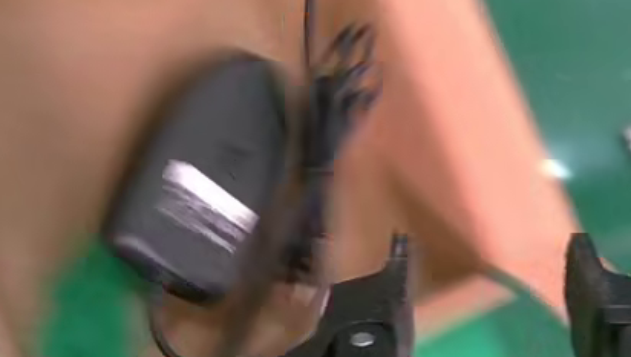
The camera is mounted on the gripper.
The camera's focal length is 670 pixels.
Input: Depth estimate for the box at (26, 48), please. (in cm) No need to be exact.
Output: 31 centimeters
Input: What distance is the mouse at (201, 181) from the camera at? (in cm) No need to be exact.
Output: 29 centimeters
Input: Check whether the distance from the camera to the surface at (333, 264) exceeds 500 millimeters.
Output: no
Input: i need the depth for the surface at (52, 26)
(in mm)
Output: 319 millimeters
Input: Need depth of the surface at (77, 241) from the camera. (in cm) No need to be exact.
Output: 29 centimeters
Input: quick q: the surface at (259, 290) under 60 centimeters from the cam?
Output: yes
